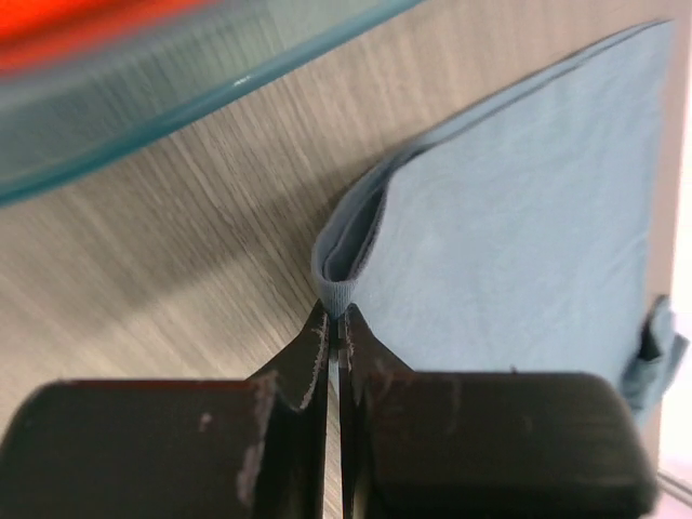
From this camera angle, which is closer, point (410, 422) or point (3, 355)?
point (410, 422)

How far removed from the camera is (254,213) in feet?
0.540

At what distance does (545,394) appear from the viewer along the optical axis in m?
0.034

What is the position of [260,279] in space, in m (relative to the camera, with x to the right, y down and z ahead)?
(-0.035, 0.007, 0.173)

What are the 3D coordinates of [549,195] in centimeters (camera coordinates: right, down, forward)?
(13.4, -4.4, 28.0)

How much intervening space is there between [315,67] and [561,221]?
0.217 metres

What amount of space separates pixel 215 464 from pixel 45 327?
5.23 inches

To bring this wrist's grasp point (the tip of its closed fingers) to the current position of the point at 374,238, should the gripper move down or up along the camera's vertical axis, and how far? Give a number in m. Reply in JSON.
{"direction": "up", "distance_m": 0.029}

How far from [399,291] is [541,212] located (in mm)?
129

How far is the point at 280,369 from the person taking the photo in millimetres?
89

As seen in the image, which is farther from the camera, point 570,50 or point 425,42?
point 570,50

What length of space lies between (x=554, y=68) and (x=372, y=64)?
14.0cm

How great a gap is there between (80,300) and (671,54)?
445 mm

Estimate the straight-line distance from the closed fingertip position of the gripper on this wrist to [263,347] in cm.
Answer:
5.1

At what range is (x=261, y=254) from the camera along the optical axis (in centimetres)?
17.1

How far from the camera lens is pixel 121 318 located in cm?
14.5

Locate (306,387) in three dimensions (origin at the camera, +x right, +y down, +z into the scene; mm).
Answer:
(-7, 23, 78)

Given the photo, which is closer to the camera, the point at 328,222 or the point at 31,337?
the point at 31,337

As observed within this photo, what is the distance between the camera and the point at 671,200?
0.426 m

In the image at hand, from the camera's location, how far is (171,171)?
0.142 m

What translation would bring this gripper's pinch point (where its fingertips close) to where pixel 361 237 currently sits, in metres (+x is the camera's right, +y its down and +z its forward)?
(0.010, -0.029, 0.040)

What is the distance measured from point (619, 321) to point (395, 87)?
0.364 meters

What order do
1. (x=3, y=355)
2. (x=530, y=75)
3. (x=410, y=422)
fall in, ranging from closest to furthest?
(x=410, y=422) < (x=3, y=355) < (x=530, y=75)

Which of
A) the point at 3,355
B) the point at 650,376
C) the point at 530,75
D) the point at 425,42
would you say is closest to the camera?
the point at 3,355

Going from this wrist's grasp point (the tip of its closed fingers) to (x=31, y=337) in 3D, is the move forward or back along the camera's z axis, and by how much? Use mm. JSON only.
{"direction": "back", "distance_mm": 19}

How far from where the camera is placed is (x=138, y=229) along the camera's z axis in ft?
0.462

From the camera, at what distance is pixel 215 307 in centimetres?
16.5
